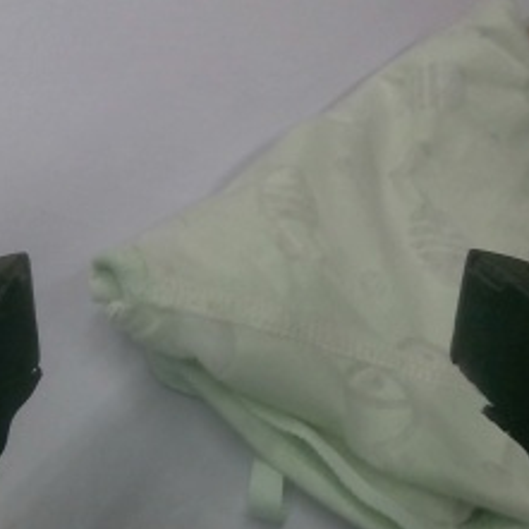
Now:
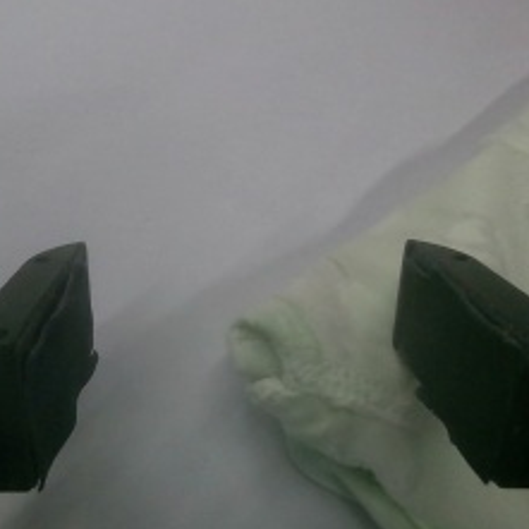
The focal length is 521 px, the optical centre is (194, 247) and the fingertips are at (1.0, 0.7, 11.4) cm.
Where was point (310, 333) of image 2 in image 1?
[140, 259]
